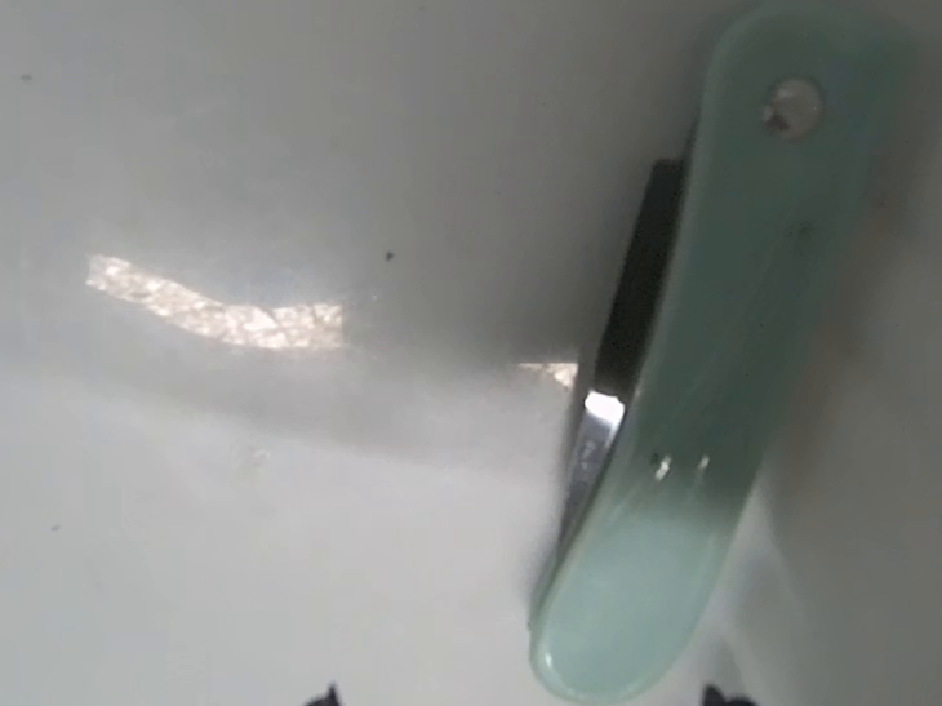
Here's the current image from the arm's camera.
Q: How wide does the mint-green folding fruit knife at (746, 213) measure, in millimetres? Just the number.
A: 23
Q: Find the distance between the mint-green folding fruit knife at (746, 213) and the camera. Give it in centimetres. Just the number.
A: 9.6
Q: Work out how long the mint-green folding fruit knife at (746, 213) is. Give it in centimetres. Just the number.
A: 9.4
